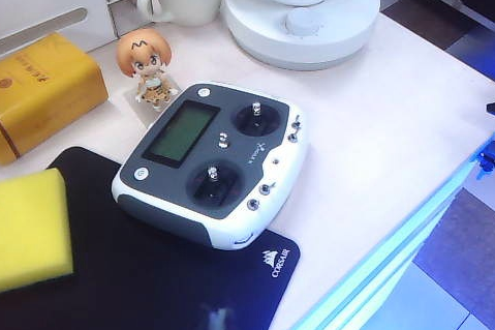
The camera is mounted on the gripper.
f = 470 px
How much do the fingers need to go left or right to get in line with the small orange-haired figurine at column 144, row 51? 11 centimeters left.
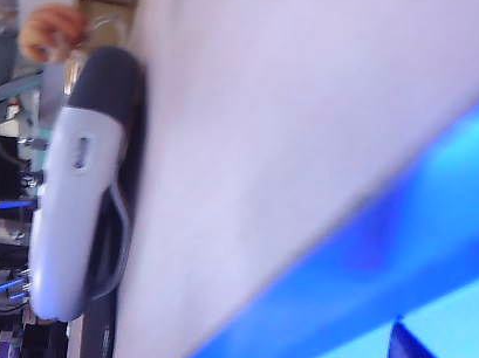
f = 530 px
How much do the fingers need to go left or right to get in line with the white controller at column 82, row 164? 8 centimeters left.
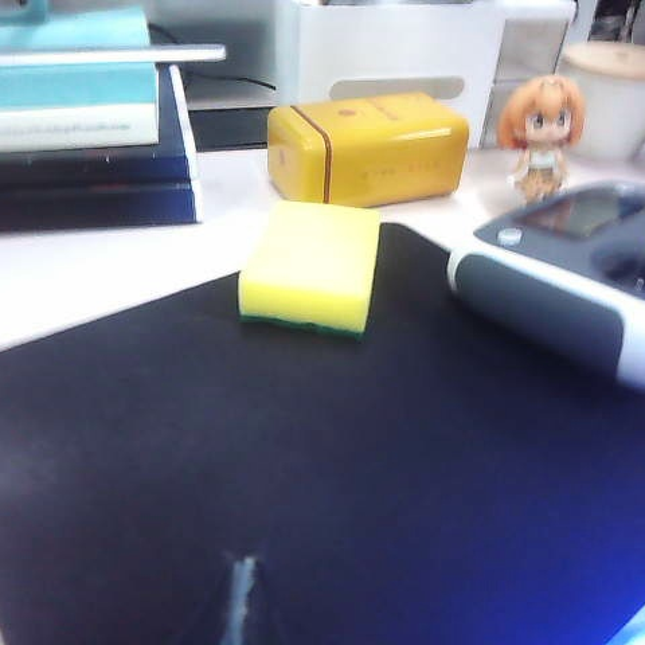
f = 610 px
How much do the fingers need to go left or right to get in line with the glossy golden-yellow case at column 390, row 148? 7 centimeters right.
